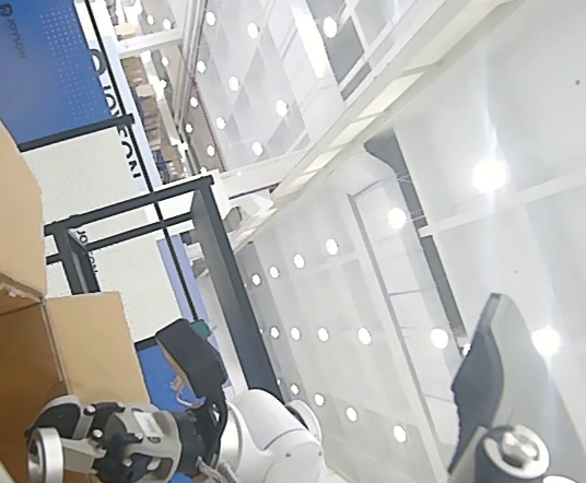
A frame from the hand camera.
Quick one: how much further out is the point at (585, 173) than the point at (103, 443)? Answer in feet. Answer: 15.0 ft.
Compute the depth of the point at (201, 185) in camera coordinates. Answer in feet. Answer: 3.9 ft.
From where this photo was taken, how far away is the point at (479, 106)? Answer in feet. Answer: 18.9 ft.
